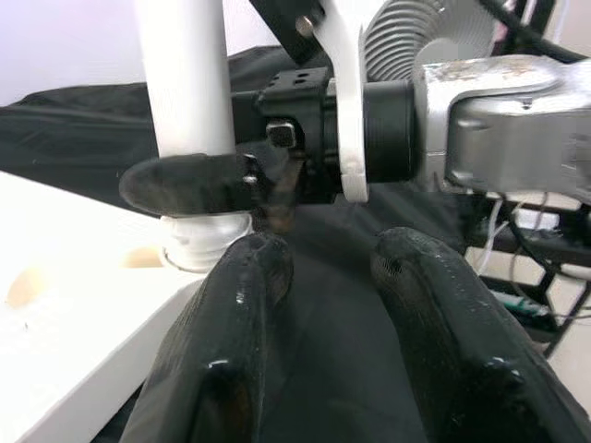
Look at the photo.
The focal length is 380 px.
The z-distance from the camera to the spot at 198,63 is 14.8 centimeters.
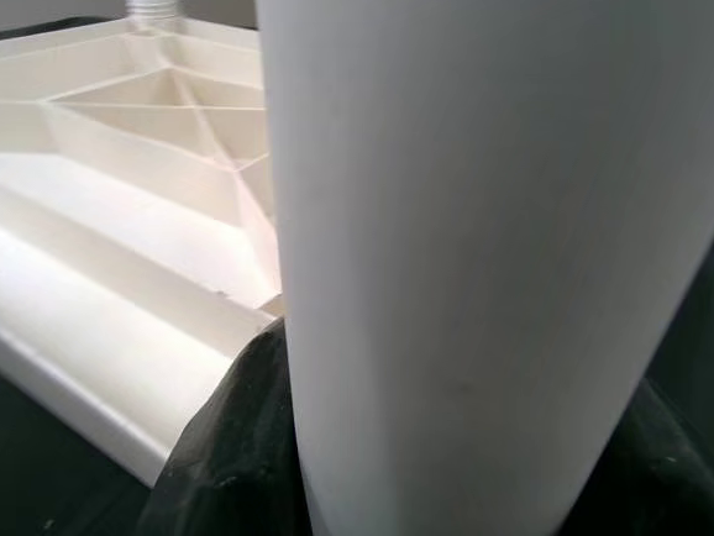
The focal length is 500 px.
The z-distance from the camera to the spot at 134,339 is 16.6 centimeters.
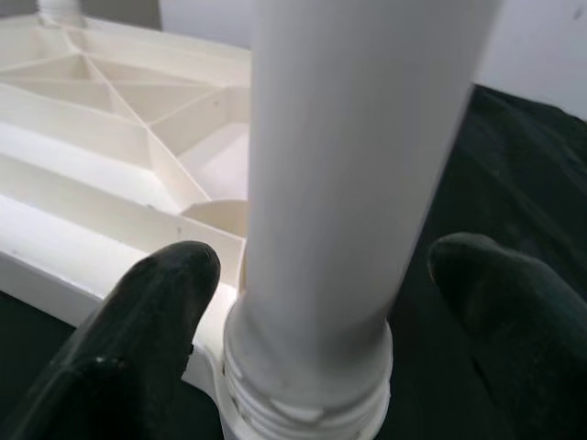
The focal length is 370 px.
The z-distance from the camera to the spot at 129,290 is 6.6 centimeters.
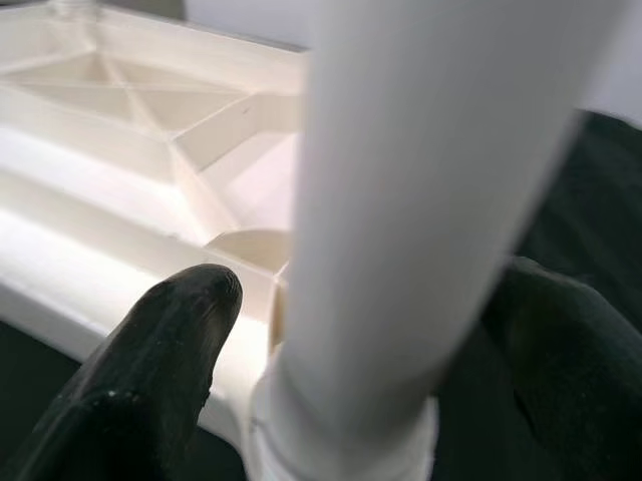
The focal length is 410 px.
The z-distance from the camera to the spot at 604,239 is 22.3 centimeters.
